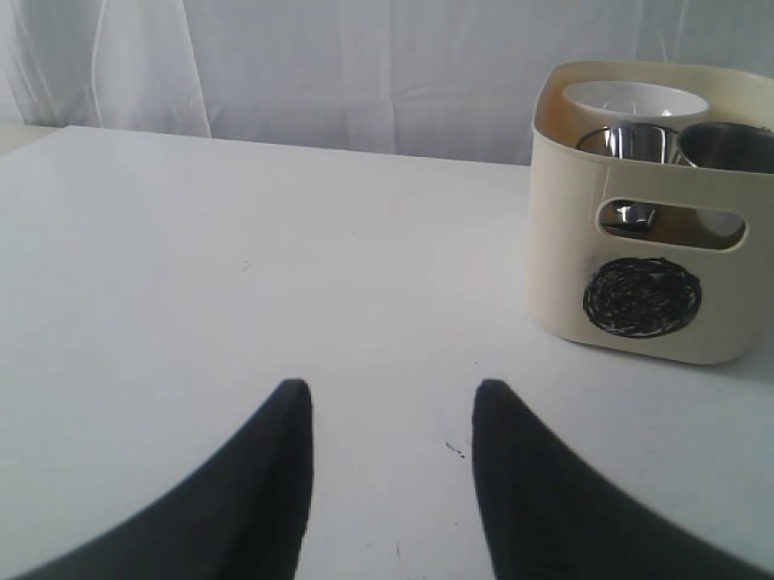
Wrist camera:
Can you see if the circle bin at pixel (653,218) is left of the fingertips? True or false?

False

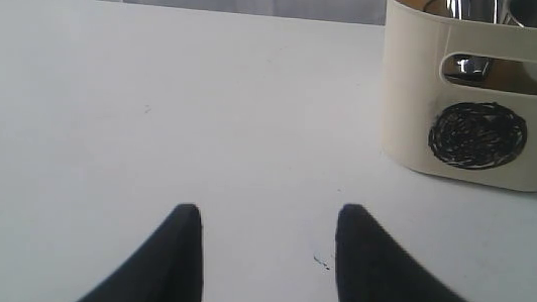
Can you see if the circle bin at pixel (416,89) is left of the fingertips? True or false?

False

